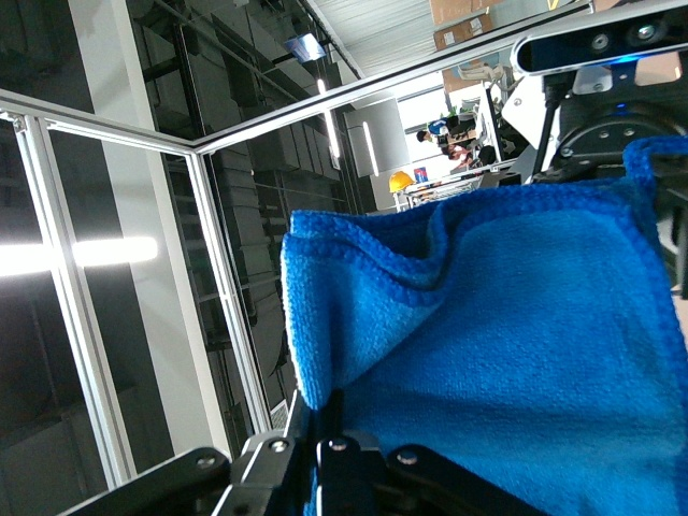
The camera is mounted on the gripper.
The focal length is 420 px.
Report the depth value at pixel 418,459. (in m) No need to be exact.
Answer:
0.11 meters.
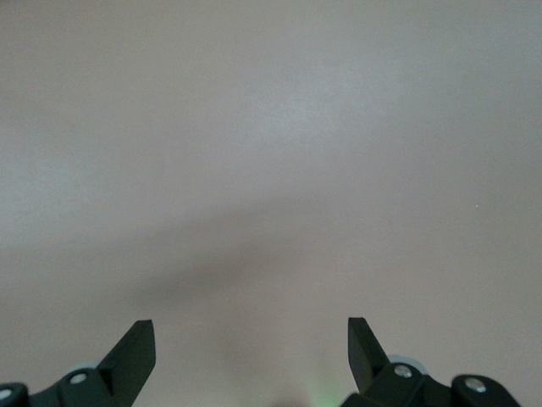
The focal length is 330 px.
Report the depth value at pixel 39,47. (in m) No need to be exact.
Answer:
0.60 meters.
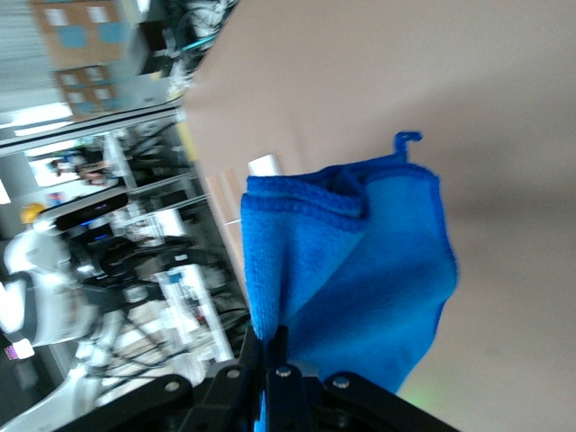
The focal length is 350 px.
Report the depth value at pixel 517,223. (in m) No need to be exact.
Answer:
0.40 meters.
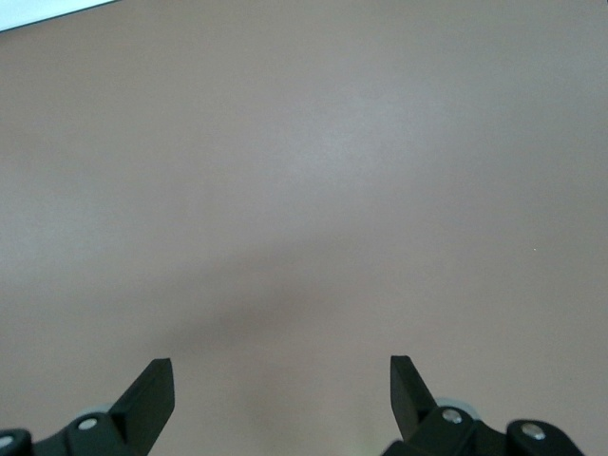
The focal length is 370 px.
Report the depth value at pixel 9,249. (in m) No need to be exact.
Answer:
0.66 meters.
